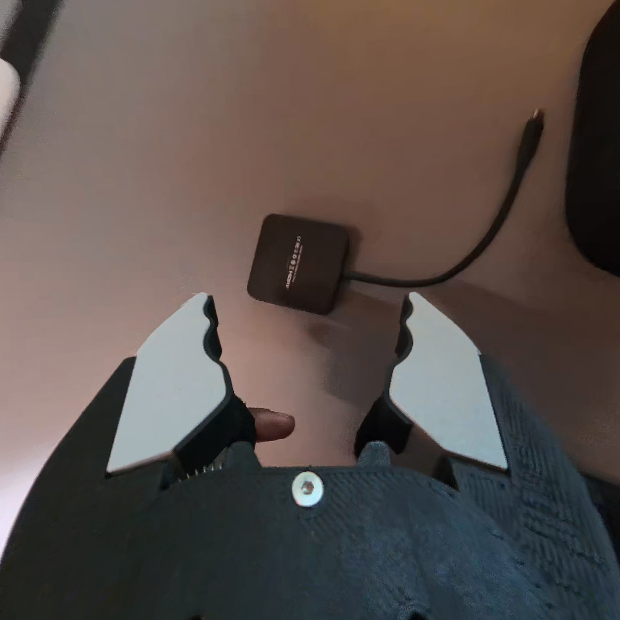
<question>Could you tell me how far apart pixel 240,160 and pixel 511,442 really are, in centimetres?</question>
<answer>22.4 cm</answer>
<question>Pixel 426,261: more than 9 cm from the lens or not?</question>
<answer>yes</answer>
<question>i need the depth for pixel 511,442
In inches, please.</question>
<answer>2.4 in</answer>
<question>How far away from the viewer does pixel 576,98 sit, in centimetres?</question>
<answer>16.6 cm</answer>
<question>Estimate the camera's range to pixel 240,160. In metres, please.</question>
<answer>0.199 m</answer>
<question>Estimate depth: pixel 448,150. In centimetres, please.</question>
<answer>17.7 cm</answer>
